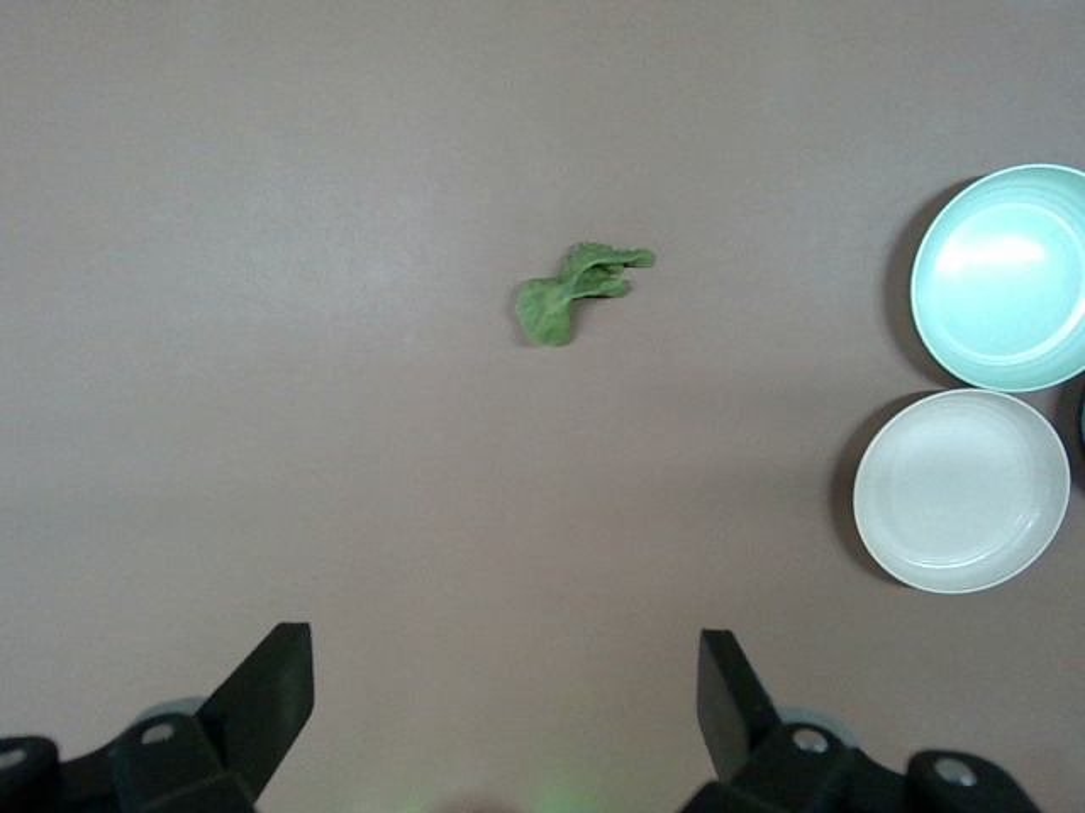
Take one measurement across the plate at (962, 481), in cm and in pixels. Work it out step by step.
Actual size: about 19.6 cm
Opposite edges: (961, 390), (961, 591)
Size in pixels = 591 - 390 = 201 px
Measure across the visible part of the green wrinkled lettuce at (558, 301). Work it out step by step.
Actual size: about 11.1 cm
Opposite edges: (524, 331), (618, 251)
Size in pixels = sqrt((618 - 524)^2 + (331 - 251)^2) = 123 px
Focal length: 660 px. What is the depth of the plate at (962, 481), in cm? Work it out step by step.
Distance from the camera = focal length * actual size / size in pixels = 660 * 19.6 / 201 = 64.4 cm
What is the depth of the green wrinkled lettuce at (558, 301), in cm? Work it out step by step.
Distance from the camera = focal length * actual size / size in pixels = 660 * 11.1 / 123 = 59.6 cm
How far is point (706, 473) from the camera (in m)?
0.638
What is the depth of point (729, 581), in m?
0.654
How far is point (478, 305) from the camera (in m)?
0.619
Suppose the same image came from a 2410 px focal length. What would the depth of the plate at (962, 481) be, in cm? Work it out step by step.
Distance from the camera = focal length * actual size / size in pixels = 2410 * 19.6 / 201 = 235.0 cm
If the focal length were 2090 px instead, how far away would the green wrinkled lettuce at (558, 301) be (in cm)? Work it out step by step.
Distance from the camera = focal length * actual size / size in pixels = 2090 * 11.1 / 123 = 188.6 cm
